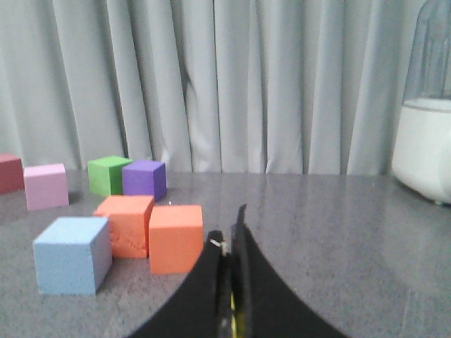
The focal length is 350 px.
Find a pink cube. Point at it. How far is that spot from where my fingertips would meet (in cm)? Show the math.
Where the fingertips would meet: at (232, 256), depth: about 11.7 cm
Pink cube: at (46, 181), depth: about 58.1 cm
Forward = object depth - fingertip depth = 58.1 - 11.7 = 46.4 cm
Right of the fingertips: about -29.7 cm
Down from the fingertips: about 0.2 cm
Distance = sqrt(forward^2 + right^2 + down^2) = sqrt(46.4^2 + (-29.7)^2 + 0.2^2) = 55.1 cm
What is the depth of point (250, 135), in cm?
79.5
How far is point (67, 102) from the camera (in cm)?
79.9
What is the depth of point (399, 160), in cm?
69.2
